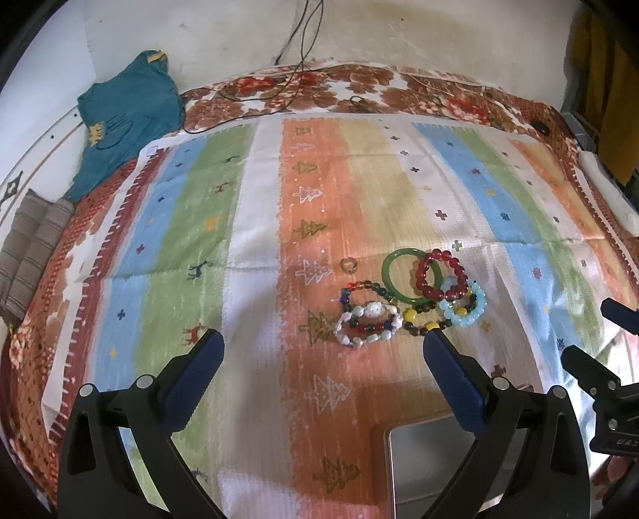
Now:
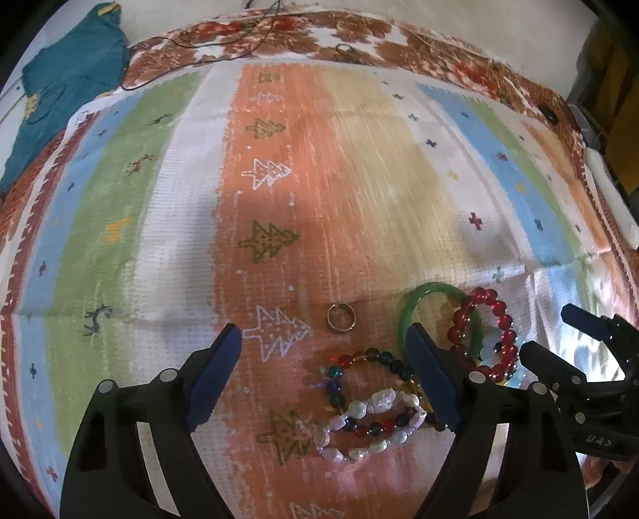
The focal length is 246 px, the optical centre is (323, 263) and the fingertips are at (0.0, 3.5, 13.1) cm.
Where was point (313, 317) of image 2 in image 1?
[334, 265]
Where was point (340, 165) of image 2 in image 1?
[352, 188]
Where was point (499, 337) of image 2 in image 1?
[454, 279]
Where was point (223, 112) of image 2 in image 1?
[275, 156]
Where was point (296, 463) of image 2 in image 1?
[320, 345]
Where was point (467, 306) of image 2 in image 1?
[427, 258]
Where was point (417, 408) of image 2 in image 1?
[396, 314]
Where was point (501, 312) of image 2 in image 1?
[455, 264]
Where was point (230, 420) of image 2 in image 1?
[284, 315]
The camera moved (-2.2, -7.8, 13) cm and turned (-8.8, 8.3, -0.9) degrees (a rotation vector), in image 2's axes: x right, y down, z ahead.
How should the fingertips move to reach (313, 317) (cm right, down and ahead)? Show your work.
Same point in image 1: (334, 265)
Lens distortion: small
Corrected for the turn = (334, 265) rotated by (8.8, -8.3, 0.9) degrees = (298, 227)
Disparity in y = 227 - 317 = -90 px
Pixels from centre = 227 - 263 = -36 px
Depth = (focal length × move down - pixels from centre × move ahead) / disparity = (246 × (-7.8) - (-36) × 13) / (-90) = (-1918.8 - (-468)) / (-90) = -1450.8 / (-90) = 16.1 cm
Right of the camera = (x - centre x) × depth / focal length = (313 - 323) × 16.1 / 246 = -0.7 cm
Down from the camera = (y - centre y) × depth / focal length = (317 - 263) × 16.1 / 246 = 3.5 cm
Offset = (right, down, depth) - fingertips = (-0.7, 3.5, 16.1) - (0.0, 3.5, 13.1) = (-0.7, 0.0, 3.0) cm
Between the fingers? no
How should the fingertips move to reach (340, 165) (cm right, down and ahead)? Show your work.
Same point in image 1: (352, 188)
Lens distortion: small
Corrected for the turn = (352, 188) rotated by (8.8, -8.3, 0.9) degrees = (318, 145)
Disparity in x = 318 - 340 = -22 px
Pixels from centre = 318 - 323 = -5 px
Depth = (focal length × move right - pixels from centre × move ahead) / disparity = (246 × (-2.2) - (-5) × 13) / (-22) = (-541.2 - (-65)) / (-22) = -476.2 / (-22) = 21.6 cm
Right of the camera ≈ 1.6 cm
Down from the camera ≈ -9.1 cm
Offset = (right, down, depth) - fingertips = (1.6, -9.1, 21.6) - (0.0, 3.5, 13.1) = (1.6, -12.6, 8.5) cm
Between the fingers? no
